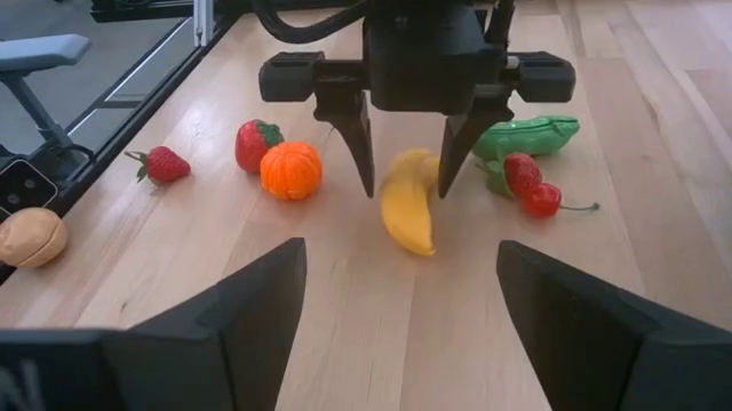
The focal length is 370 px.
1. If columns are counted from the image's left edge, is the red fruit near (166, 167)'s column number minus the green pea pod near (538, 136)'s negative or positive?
Negative.
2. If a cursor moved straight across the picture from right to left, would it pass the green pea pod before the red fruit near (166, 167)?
Yes.
